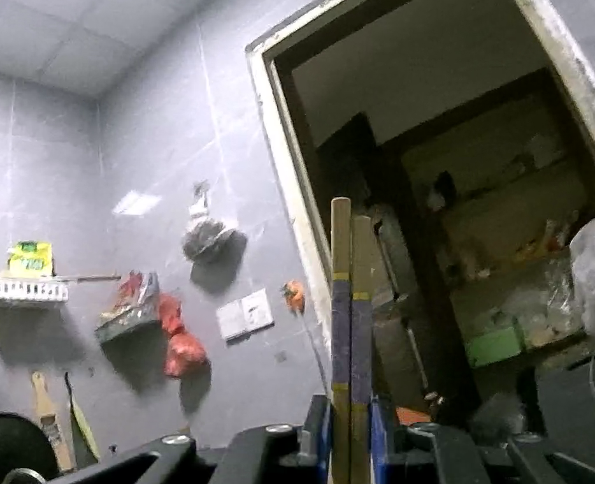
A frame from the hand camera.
Prompt: In this picture, how far from the camera is point column 240, row 102 (m)? A rough figure will do.
Response: 1.2m

Prompt: Need to know if point column 25, row 92 is further from the camera than point column 457, row 312. Reply YES or NO.
Response: NO

Prompt: Find the real distance, not the image one, between point column 261, row 2 and point column 457, row 312. (in m) A rough figure will do.
Response: 1.5m

Prompt: 4m — is point column 562, row 195 closer than that to the camera? Reply YES or NO.
Response: YES

